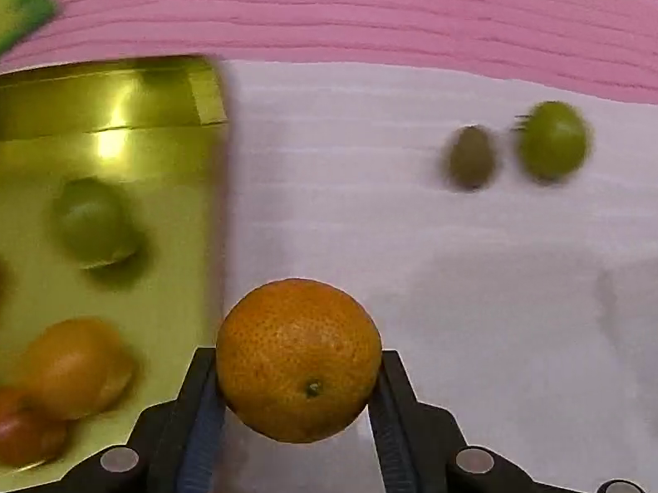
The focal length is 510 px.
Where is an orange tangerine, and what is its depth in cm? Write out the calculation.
Position in the image: (298, 357)
Opposite edges: (216, 355), (380, 368)
Size in pixels = sqrt((380 - 216)^2 + (368 - 355)^2) = 165 px
Physical size: about 3.5 cm
Depth = focal length * physical size / size in pixels = 510 * 3.5 / 165 = 10.8 cm
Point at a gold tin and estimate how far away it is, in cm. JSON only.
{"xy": [159, 183], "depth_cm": 22.8}
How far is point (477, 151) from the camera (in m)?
0.212
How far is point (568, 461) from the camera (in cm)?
16.7
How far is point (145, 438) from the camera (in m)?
0.084
